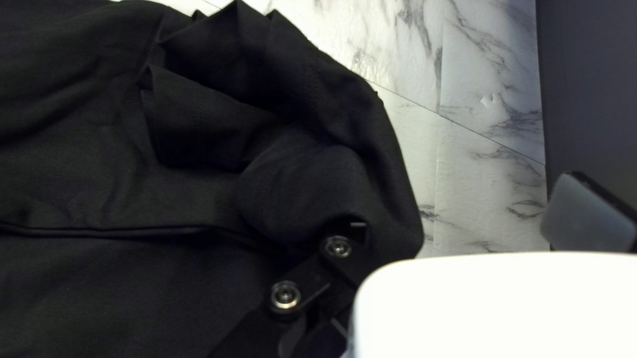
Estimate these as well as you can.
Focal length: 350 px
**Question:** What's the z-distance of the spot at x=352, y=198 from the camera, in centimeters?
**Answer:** around 12.2 centimeters

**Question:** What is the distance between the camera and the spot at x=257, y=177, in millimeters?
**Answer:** around 179 millimeters

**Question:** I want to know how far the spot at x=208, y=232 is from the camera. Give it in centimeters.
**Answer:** around 19.1 centimeters

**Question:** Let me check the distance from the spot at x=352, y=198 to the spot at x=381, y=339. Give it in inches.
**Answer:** around 2.5 inches

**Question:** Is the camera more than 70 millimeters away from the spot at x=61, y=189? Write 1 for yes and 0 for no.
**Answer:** 1

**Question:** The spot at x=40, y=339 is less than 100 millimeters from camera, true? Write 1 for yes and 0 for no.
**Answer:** 0

